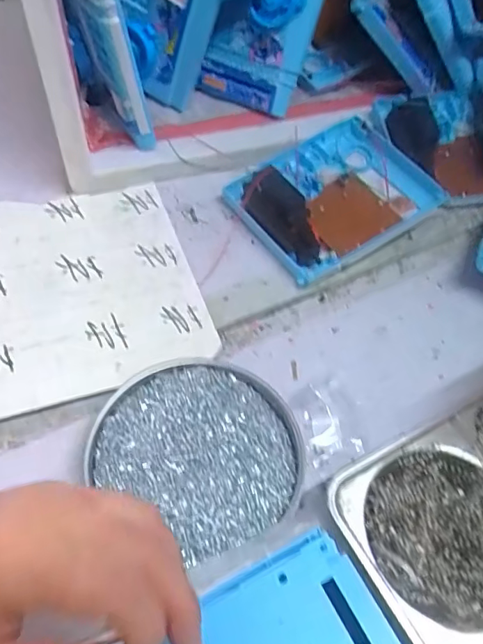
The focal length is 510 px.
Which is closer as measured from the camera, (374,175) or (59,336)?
(59,336)

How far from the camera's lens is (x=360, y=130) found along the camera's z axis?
0.509m

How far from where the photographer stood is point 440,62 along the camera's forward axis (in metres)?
0.540

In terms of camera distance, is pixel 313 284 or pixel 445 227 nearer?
pixel 313 284

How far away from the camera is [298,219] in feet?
1.453

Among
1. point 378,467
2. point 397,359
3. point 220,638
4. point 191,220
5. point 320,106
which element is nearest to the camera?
point 220,638

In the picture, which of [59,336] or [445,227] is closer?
[59,336]

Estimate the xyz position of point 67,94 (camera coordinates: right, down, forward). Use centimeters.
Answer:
(-14.1, -18.4, 41.4)

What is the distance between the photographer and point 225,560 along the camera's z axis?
282mm

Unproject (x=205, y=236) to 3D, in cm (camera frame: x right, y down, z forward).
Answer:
(-3.2, -7.7, 46.4)

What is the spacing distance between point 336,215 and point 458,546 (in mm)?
281

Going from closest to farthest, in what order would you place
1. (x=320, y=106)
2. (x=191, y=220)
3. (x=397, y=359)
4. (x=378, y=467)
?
1. (x=378, y=467)
2. (x=397, y=359)
3. (x=191, y=220)
4. (x=320, y=106)

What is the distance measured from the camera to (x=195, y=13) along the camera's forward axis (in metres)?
0.471

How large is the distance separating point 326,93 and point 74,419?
44.8 centimetres

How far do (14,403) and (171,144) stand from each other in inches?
11.35

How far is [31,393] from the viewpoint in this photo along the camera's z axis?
0.356m

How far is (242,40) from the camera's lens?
0.521 meters

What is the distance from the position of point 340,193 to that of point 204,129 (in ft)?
0.526

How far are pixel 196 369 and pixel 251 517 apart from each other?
10.7 cm

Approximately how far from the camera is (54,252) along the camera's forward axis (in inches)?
17.14

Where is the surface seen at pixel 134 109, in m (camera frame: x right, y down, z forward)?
(-0.096, -0.190, 0.458)

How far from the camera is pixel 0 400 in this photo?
0.352 m

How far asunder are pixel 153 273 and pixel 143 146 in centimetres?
14.2
